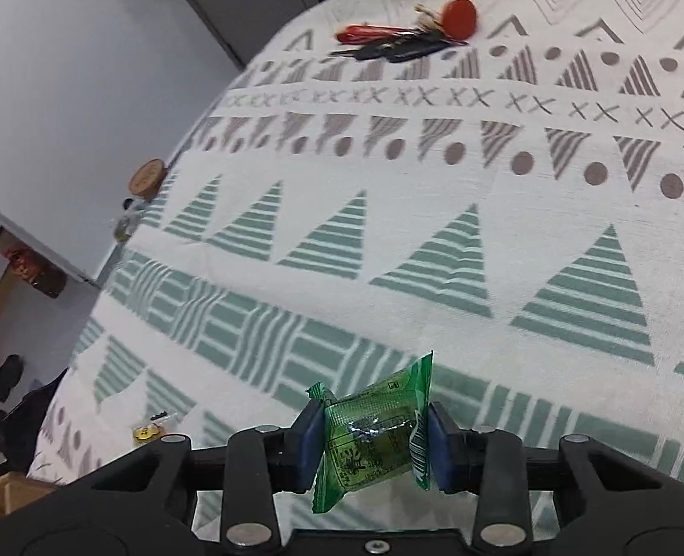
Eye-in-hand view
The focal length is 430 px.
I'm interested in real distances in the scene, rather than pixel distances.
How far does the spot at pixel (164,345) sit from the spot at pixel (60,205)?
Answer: 107.1 centimetres
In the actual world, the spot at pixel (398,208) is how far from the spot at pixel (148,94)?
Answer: 128.7 centimetres
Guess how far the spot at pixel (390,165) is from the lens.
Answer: 28.9 centimetres
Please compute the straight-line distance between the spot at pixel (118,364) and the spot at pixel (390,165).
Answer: 27.9 centimetres
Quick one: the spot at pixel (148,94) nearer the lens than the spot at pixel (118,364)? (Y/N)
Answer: N
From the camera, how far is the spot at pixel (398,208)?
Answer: 26.6 centimetres
